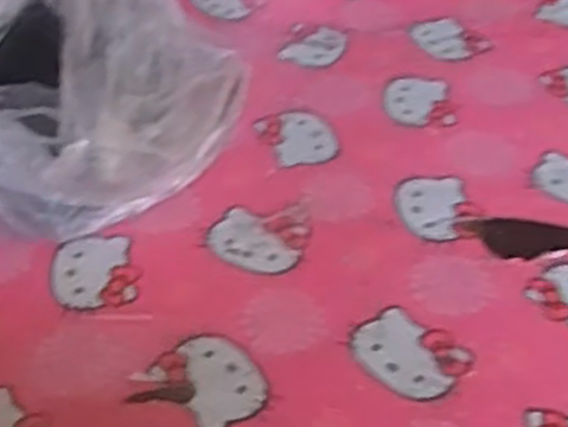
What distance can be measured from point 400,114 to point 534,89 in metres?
0.158

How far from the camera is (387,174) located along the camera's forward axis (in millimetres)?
868

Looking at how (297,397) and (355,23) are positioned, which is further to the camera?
(355,23)

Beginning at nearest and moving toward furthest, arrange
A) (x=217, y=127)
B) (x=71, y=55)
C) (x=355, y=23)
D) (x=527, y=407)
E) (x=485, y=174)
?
(x=71, y=55)
(x=527, y=407)
(x=217, y=127)
(x=485, y=174)
(x=355, y=23)

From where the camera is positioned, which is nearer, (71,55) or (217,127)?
(71,55)

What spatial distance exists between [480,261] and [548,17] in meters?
0.437

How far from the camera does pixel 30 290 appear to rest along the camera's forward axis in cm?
73.3

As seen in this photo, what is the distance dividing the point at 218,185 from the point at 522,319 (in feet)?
0.932

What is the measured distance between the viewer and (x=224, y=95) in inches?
31.10

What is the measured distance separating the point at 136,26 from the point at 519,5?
0.572 meters

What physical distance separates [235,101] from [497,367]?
313 millimetres

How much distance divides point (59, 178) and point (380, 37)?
515 mm

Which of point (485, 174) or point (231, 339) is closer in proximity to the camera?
point (231, 339)

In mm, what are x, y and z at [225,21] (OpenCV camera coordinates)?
(-70, -230, 1031)

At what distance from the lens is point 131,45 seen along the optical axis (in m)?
0.710

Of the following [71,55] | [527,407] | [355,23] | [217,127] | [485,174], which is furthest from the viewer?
[355,23]

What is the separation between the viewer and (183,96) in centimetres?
73.6

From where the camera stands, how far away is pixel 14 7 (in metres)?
0.777

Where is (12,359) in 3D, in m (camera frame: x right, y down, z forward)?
(-0.214, 0.115, 0.683)

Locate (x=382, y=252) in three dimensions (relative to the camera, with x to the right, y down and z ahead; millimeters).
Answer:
(83, 32, 797)

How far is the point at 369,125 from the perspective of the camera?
3.006ft

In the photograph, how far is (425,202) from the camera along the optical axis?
0.842 m

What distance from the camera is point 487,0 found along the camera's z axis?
110.6 cm
